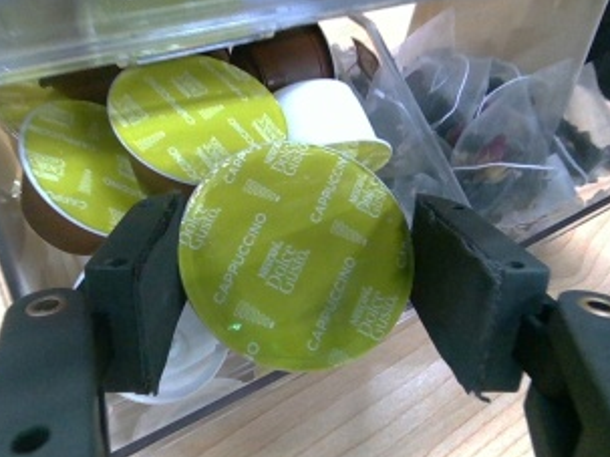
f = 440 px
1. what is the distance from camera to the spot at pixel (x=156, y=117) minus the distance to the green-lidded coffee capsule located at (x=294, y=258)
Measure in centimetres. Roughly is fine.
3 centimetres
2. The spot at pixel (x=266, y=29) farther than the spot at pixel (x=369, y=268) by, in centimetres? Roughly is fine.
3 centimetres
3. Compute the depth of the spot at pixel (x=472, y=258) in camera coordinates. Measure in centimetres. Roughly is fine.
8 centimetres
4. Please tell me the depth of the spot at pixel (x=528, y=172) as seen from the camera. Measure in centimetres. Roughly is fine.
17 centimetres
5. Could you work out the distance between the green-lidded coffee capsule located at (x=294, y=258) and the spot at pixel (x=156, y=117), in centimetres? Roughly is fine.
6 centimetres
6. Quick one: depth of the spot at pixel (x=61, y=214), in centimetres? Roughly is fine.
12 centimetres
7. How far off is the spot at pixel (x=3, y=188) from whoever took this picture, in centimetres? Roughly is fine.
11 centimetres
